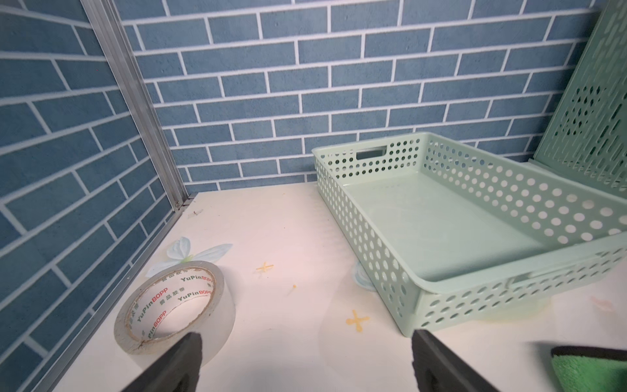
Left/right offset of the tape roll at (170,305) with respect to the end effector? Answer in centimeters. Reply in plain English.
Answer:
To be in line with the tape roll at (170,305), the fingertips should slide 16.1 cm to the left.
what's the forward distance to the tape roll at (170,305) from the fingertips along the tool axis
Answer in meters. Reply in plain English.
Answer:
Along the gripper's pointing direction, the tape roll at (170,305) lies ahead of the fingertips by 0.115 m.
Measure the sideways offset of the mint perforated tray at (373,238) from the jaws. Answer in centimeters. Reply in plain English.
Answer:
Lining my fingers up with the mint perforated tray at (373,238) takes a sideways move of 6.4 cm to the right.
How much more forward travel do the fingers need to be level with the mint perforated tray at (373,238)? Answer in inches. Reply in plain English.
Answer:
Measured along the approach axis, the fingertips are short of the mint perforated tray at (373,238) by 4.7 in.
